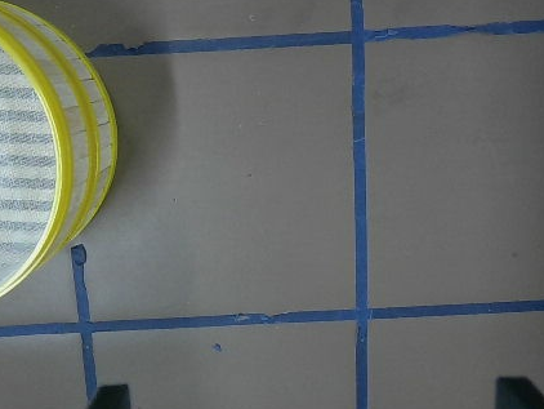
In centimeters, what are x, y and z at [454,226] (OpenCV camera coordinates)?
(15.4, 1.8, 51.1)

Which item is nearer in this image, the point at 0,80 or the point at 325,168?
the point at 0,80

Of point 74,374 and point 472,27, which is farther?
point 74,374

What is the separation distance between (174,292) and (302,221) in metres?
0.128

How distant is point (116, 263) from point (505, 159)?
339 mm

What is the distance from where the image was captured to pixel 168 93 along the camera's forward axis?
487mm

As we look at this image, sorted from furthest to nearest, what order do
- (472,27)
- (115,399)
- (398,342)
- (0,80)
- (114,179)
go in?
(398,342) → (114,179) → (472,27) → (0,80) → (115,399)

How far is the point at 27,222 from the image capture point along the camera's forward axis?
1.394ft

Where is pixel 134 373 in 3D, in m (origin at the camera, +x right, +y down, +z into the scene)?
(-0.123, 0.151, 0.543)

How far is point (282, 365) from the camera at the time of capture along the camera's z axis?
542 millimetres

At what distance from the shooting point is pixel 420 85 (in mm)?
480

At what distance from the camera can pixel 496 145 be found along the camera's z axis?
1.611ft

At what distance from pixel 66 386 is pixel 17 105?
10.65 inches

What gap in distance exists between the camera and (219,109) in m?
0.490

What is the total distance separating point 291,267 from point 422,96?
18.0 centimetres

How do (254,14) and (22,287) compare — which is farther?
(22,287)

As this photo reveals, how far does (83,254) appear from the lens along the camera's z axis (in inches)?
20.37

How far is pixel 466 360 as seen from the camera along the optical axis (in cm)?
54.1

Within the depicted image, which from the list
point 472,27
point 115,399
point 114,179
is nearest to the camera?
point 115,399

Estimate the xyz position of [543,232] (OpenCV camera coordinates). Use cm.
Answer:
(23.0, 2.4, 51.2)

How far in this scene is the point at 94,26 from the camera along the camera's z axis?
475mm

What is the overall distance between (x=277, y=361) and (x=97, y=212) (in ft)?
0.676

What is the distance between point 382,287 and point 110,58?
299mm
